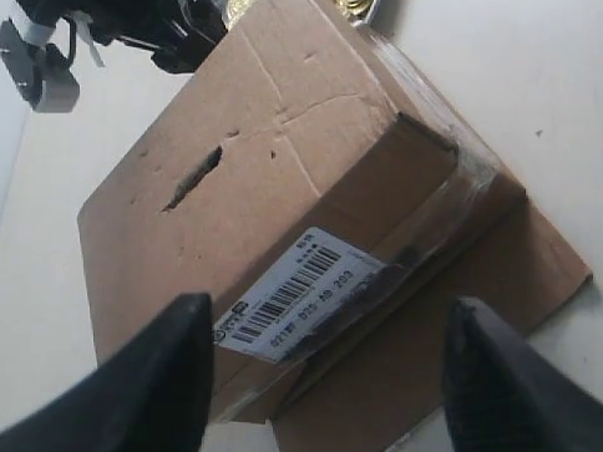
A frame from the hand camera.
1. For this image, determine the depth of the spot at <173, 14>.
roughly 36.8 centimeters
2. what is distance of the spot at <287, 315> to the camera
roughly 28.1 centimeters
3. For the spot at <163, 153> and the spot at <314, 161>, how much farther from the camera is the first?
roughly 8.0 centimeters
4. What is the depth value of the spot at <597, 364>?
roughly 25.4 centimeters
